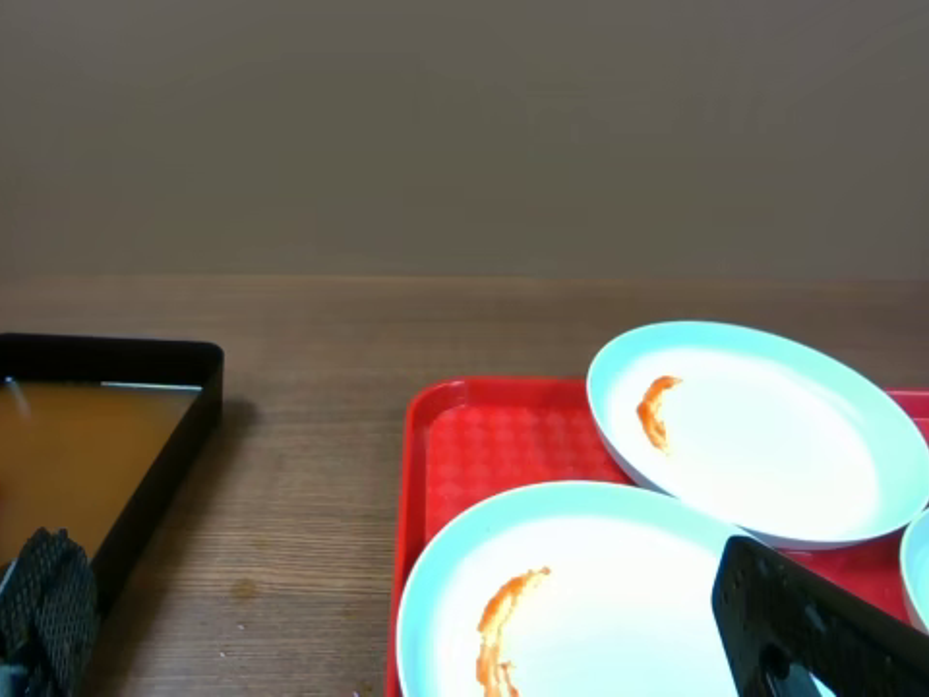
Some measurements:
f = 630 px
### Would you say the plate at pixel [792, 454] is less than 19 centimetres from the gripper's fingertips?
No

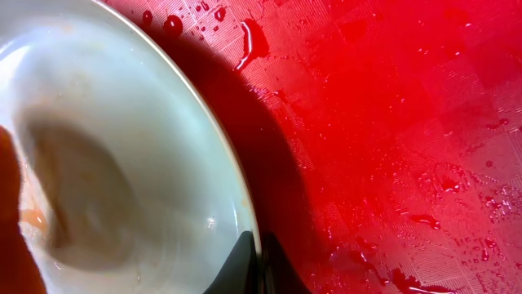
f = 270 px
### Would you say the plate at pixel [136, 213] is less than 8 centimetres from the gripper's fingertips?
Yes

